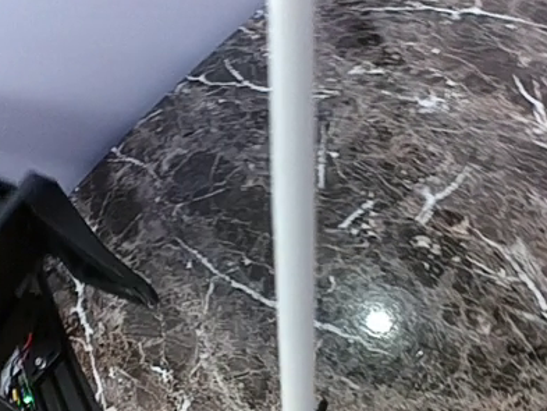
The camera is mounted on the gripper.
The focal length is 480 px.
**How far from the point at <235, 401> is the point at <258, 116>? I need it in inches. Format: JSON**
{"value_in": 13}

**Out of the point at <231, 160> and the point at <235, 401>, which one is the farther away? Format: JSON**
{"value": "point at <231, 160>"}

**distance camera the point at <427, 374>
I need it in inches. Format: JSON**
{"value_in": 13}

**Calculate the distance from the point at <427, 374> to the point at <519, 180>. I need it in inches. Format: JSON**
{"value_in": 7}

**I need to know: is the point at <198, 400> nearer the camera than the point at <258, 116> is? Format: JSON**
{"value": true}

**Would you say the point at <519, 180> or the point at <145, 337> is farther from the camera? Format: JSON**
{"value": "point at <145, 337>"}

